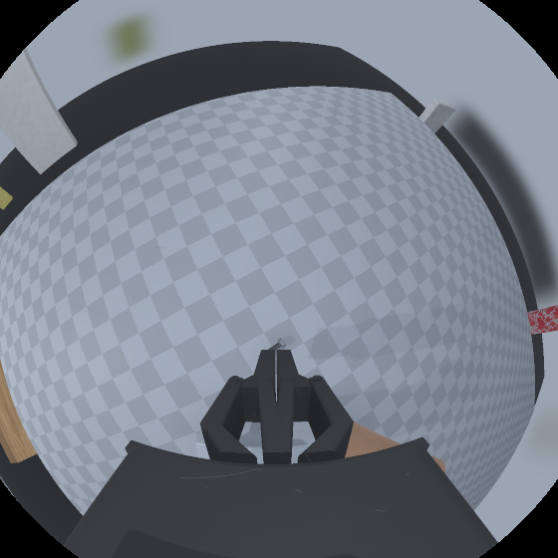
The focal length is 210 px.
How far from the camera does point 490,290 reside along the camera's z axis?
9.96 inches

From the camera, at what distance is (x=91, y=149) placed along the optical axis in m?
1.189

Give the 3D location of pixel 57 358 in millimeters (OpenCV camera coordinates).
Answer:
(-249, 89, 134)

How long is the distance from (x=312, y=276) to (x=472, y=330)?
27.7 cm

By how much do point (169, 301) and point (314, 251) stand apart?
0.477 feet

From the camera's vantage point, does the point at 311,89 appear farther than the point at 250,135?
Yes

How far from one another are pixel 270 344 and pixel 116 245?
0.187m

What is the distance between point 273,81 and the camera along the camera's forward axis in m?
1.731

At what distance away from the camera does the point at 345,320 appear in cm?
19.6

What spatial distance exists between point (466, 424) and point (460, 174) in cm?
50.4

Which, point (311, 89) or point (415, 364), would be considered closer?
point (415, 364)

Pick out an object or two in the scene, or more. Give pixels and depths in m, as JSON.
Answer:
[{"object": "bolt", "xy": [278, 345], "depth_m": 0.175}]

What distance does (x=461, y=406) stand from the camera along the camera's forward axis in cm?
19.3

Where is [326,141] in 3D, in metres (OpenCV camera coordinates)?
(0.067, -0.194, 0.254)

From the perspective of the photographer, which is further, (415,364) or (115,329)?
(415,364)

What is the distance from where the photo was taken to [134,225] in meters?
0.185

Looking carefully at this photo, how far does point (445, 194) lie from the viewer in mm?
282

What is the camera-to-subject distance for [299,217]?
0.705 ft
